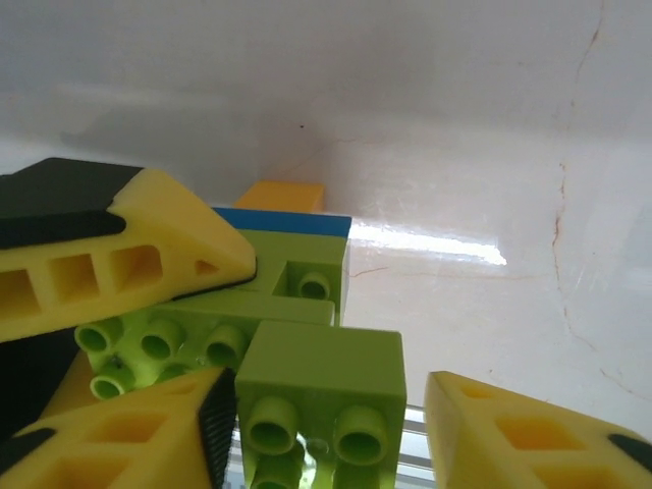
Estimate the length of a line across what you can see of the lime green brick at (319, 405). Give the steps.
Physical size ≈ 3.2 cm
Edges: (238, 401), (404, 411)
Apparent size = √((404 - 238)² + (411 - 401)²) = 166 px
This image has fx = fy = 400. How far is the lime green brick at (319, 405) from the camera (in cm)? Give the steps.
Depth = focal length × physical size / apparent size = 400 × 3.2 / 166 = 7.7 cm
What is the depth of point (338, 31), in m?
0.158
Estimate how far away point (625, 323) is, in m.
0.190
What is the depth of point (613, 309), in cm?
18.8
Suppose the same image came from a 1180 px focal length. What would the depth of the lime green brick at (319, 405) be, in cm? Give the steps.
Depth = focal length × physical size / apparent size = 1180 × 3.2 / 166 = 22.7 cm
